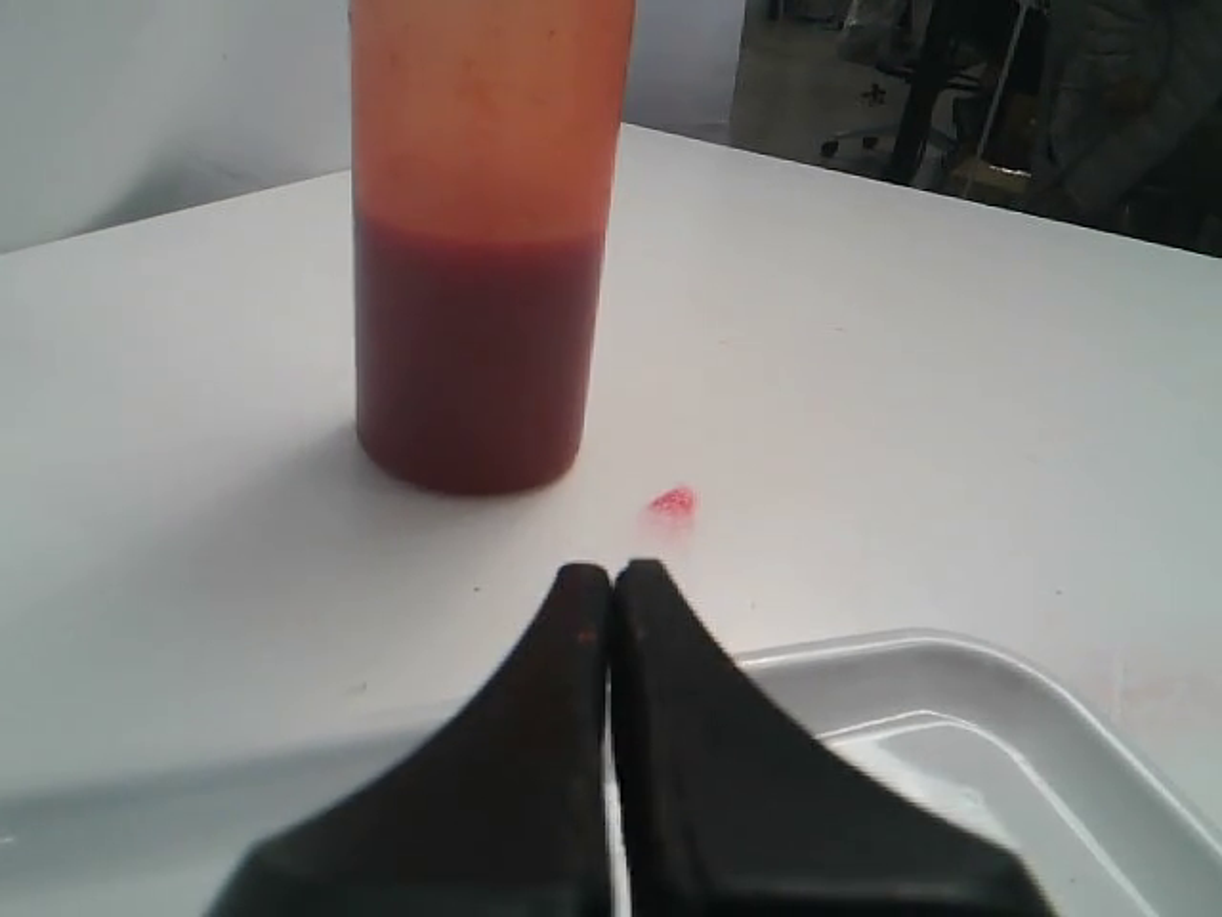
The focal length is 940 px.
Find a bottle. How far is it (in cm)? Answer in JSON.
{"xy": [487, 251], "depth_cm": 22.8}
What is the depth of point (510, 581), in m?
0.238
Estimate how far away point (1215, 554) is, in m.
0.291
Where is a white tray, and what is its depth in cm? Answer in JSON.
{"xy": [993, 734], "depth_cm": 21.0}
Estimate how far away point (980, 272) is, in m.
0.510
